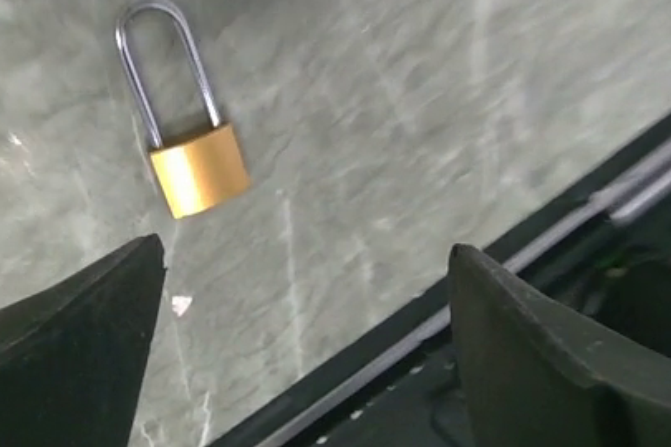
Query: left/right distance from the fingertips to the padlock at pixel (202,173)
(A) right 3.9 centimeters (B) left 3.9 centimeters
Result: B
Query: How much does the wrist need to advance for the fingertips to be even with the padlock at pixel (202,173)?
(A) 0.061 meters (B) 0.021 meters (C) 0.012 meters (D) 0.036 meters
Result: A
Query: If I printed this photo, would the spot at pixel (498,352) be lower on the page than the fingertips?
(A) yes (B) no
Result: A
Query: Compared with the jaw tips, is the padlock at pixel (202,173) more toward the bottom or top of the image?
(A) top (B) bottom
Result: A
